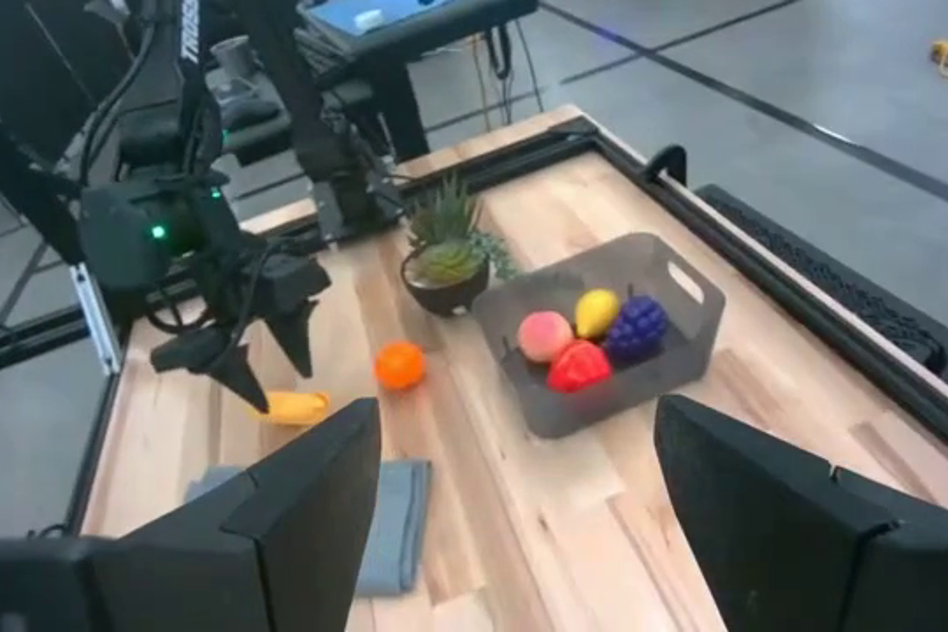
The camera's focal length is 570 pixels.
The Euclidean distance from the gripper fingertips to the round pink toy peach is 44.2cm.
